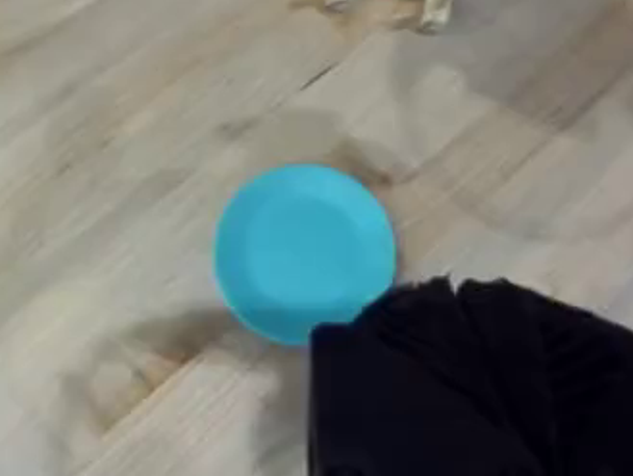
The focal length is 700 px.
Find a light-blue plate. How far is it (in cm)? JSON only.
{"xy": [306, 236], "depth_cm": 44.5}
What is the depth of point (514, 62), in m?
0.48
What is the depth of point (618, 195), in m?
0.47
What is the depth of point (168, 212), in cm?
44.8
